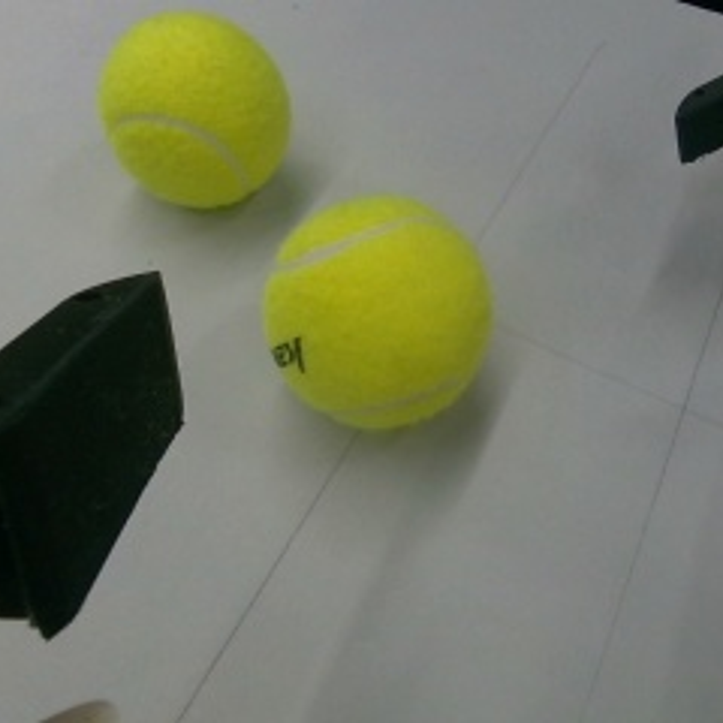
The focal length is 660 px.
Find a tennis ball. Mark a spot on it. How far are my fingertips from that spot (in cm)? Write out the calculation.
Where the fingertips would meet: at (449, 333), depth ≈ 10.8 cm
Tennis ball: at (381, 296), depth ≈ 16.4 cm
Forward = object depth - fingertip depth = 16.4 - 10.8 = 5.6 cm
Right of the fingertips ≈ -1.5 cm
Down from the fingertips ≈ -1.2 cm
Distance = √(forward² + right² + down²) = √(5.6² + (-1.5)² + (-1.2)²) = 5.9 cm
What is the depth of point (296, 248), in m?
0.18
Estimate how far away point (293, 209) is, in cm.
26.1
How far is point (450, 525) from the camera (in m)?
0.20
